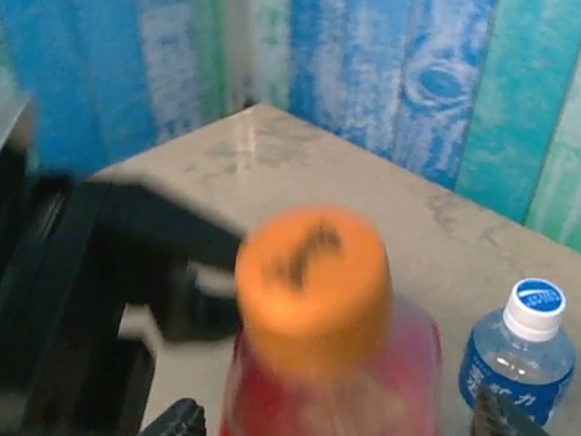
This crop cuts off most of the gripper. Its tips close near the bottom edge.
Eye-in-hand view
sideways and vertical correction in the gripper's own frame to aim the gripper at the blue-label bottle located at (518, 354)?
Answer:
right 0.103 m, down 0.142 m
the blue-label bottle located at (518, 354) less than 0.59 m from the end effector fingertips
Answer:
yes
